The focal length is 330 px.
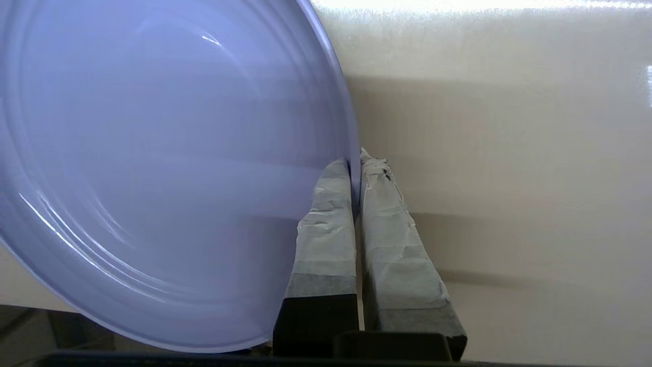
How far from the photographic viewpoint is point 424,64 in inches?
5.73
